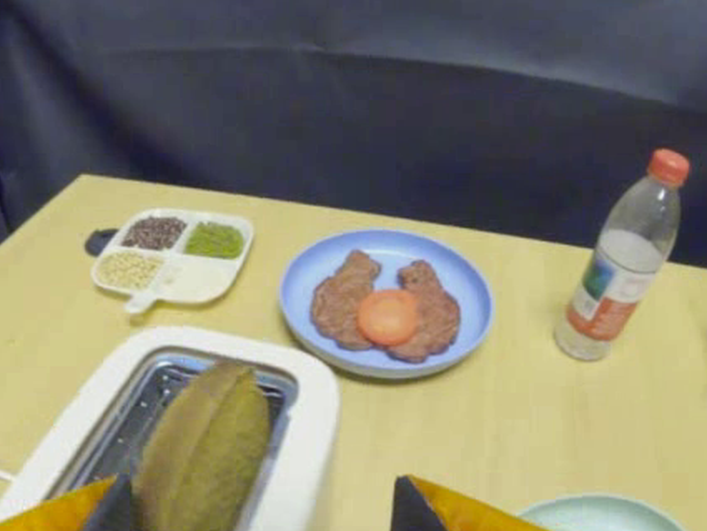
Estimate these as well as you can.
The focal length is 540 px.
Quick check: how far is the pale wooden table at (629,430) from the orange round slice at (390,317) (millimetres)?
253
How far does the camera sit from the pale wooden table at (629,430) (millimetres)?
409
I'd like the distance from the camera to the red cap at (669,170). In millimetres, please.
359
